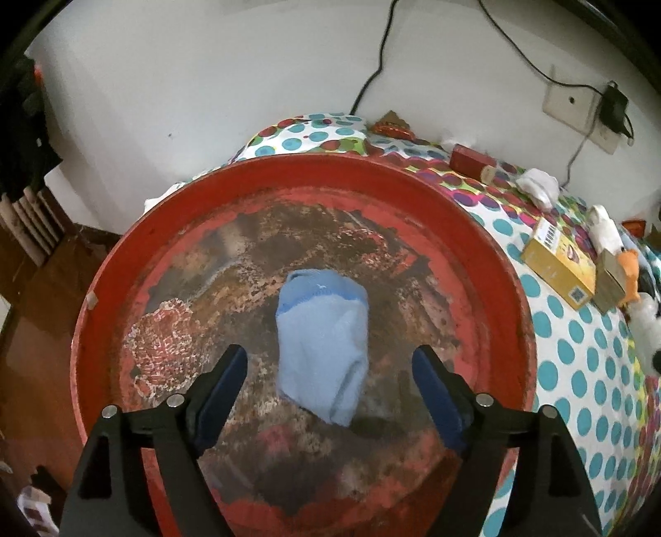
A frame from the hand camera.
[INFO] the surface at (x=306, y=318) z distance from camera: 121 mm
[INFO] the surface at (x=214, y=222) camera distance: 230 mm
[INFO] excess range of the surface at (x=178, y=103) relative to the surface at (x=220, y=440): 260 mm
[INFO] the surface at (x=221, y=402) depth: 80 mm
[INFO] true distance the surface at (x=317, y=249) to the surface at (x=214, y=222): 113 mm
